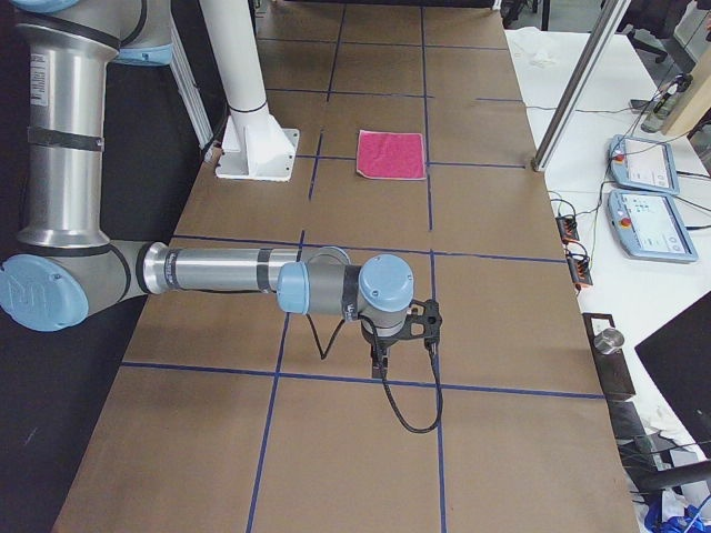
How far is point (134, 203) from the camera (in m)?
1.201
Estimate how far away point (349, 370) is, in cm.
102.7
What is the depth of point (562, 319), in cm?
111.0
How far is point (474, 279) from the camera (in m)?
1.184
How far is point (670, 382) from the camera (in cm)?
92.3
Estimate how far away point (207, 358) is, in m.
1.046
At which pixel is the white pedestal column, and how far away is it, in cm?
(253, 146), 136.2 cm
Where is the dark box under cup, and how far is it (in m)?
(616, 376), 1.055 m
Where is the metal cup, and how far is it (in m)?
(610, 341), 1.079 m
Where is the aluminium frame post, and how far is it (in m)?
(610, 17), 1.016 m
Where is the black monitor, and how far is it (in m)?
(678, 354), 0.883 m
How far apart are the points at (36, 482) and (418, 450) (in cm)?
84.8
